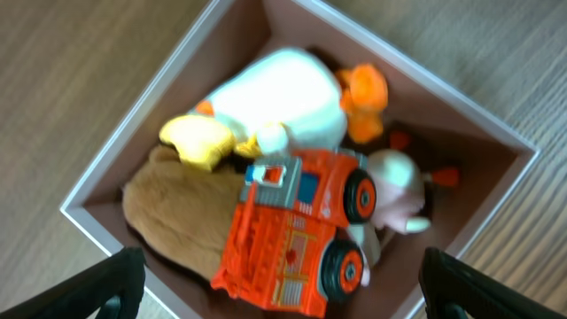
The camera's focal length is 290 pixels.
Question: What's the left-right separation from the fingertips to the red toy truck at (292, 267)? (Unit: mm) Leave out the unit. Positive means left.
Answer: -5

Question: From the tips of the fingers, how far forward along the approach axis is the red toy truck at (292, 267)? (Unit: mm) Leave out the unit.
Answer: 33

